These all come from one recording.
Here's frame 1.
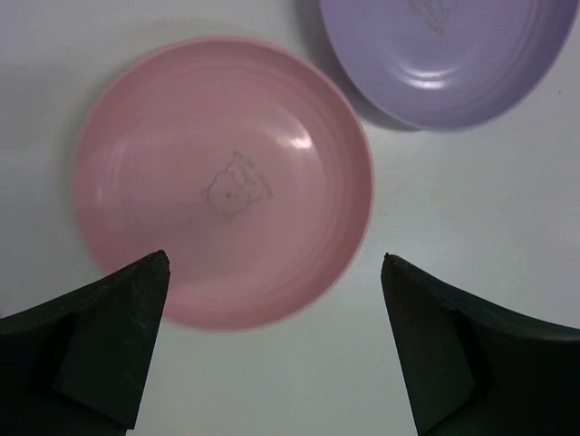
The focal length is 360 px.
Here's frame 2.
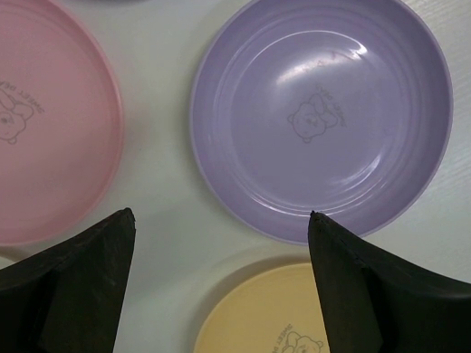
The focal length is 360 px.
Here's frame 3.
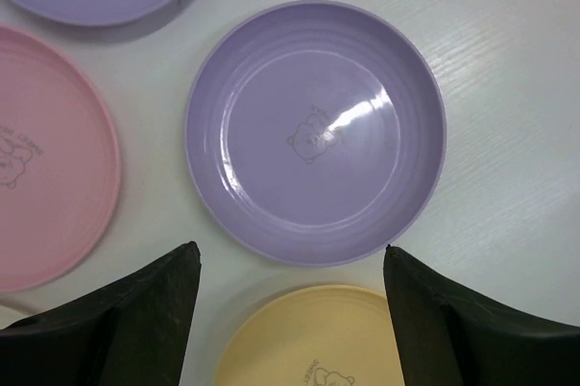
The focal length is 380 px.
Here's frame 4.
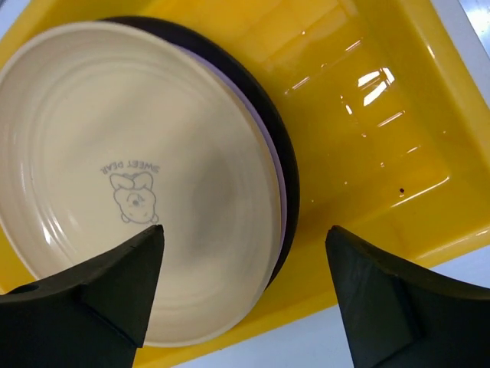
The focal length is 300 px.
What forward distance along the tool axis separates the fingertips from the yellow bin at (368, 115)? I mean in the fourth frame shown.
3.3 inches
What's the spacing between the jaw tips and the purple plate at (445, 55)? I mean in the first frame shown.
8.7 inches
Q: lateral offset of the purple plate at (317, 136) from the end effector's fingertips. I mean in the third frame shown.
Right 0.5 inches
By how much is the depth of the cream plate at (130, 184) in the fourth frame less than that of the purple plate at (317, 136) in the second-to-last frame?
4.7 inches
